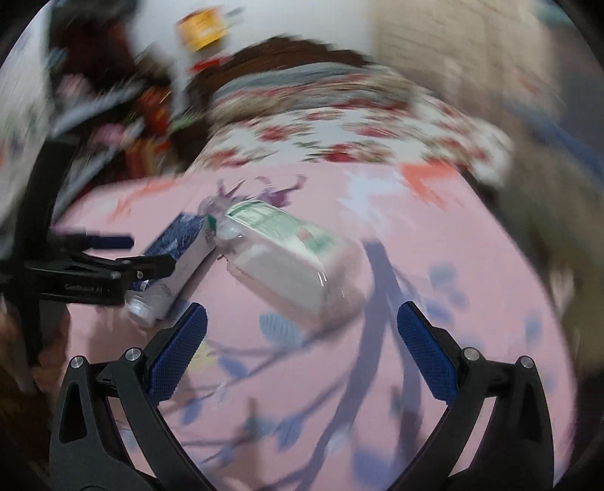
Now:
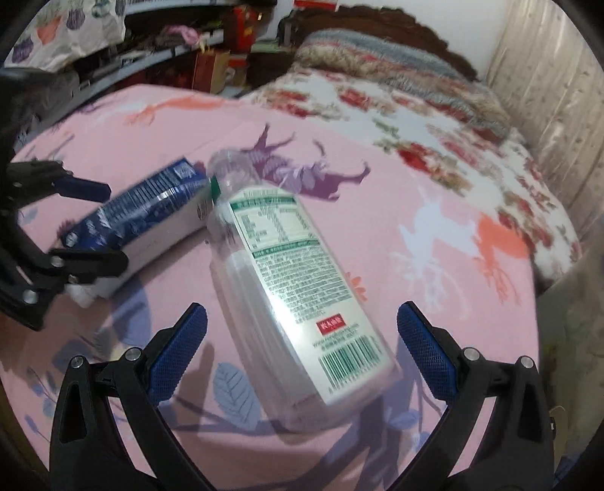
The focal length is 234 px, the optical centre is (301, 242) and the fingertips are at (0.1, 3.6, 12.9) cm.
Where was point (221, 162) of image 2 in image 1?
[207, 205]
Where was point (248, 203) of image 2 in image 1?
[237, 210]
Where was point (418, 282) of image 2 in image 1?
[367, 223]
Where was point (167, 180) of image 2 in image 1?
[179, 226]
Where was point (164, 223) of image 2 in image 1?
[188, 251]
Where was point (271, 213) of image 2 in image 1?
[251, 209]
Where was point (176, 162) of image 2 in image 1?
[178, 217]
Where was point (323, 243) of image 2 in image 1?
[285, 212]
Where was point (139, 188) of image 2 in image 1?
[163, 236]
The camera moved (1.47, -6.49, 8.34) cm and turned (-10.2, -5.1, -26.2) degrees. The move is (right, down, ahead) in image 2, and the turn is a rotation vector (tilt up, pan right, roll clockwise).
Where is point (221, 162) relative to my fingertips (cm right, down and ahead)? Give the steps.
In image 1: (207, 205)
Lens distortion: small
Without the rotation = (207, 205) rotated by (10.2, 5.1, 26.2) degrees = (261, 129)
Shift in x = 261 - 221 = 40 px
Pixels from centre = 261 - 301 = -40 px
Depth = (focal length * move right - pixels from centre * move ahead) / shift = (234 * 1.47 - (-40) * 8.34) / 40 = (343.98 - (-333.6)) / 40 = 677.58 / 40 = 16.9 cm
Right of the camera ~ -6.3 cm
Down from the camera ~ -6.4 cm
Offset = (right, down, depth) - fingertips = (-6.3, -6.4, 16.9) - (0.1, 3.6, 12.9) = (-6.4, -10.0, 4.0) cm
Between the fingers? no
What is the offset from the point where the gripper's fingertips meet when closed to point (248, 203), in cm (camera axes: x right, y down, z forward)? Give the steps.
In image 1: (237, 210)
Lens distortion: small
Without the rotation = (237, 210) rotated by (10.2, 5.1, 26.2) degrees = (286, 147)
Shift in y = 147 - 203 = -56 px
Pixels from centre = 147 - 242 = -95 px
Depth = (focal length * move down - pixels from centre * move ahead) / shift = (234 * (-6.49) - (-95) * 8.34) / (-56) = (-1518.66 - (-792.3)) / (-56) = -726.36 / (-56) = 13.0 cm
Right of the camera = (x - centre x) * depth / focal length = (248 - 301) * 13.0 / 234 = -2.9 cm
Down from the camera = (y - centre y) * depth / focal length = (203 - 242) * 13.0 / 234 = -2.2 cm
Offset = (right, down, depth) - fingertips = (-2.9, -2.2, 13.0) - (0.1, 3.6, 12.9) = (-3.0, -5.8, 0.1) cm
Between the fingers? no
